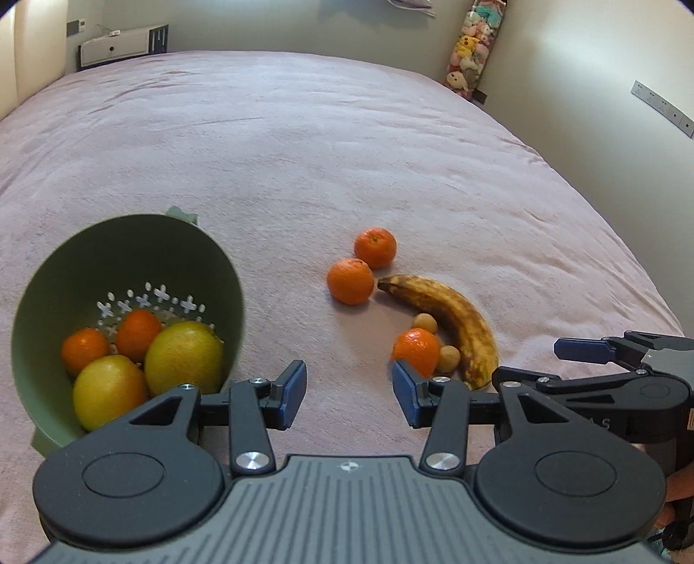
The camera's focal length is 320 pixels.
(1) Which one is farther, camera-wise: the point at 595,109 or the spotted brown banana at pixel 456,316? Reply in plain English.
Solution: The point at 595,109 is the farther one.
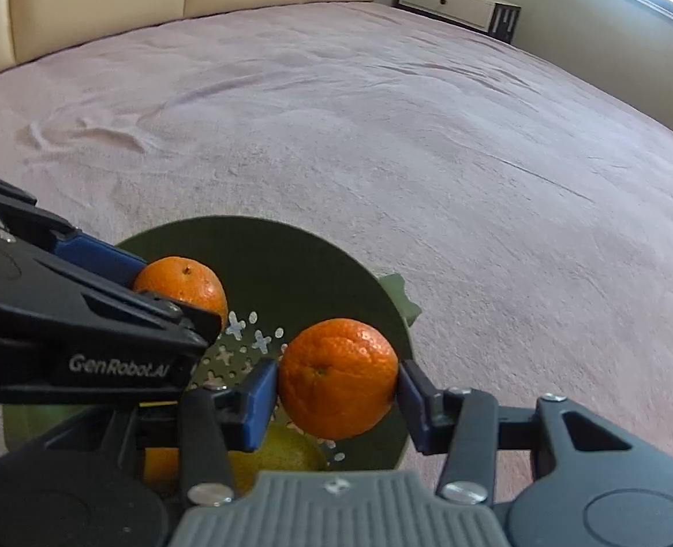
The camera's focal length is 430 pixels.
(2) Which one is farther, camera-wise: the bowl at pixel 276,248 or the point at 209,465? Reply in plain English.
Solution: The bowl at pixel 276,248 is the farther one.
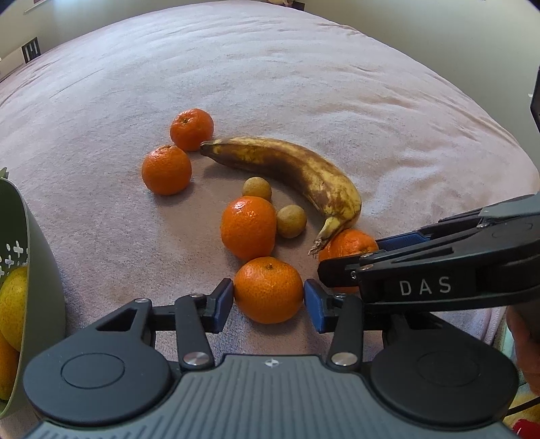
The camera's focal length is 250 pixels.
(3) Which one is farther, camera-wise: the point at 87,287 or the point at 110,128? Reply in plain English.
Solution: The point at 110,128 is the farther one.
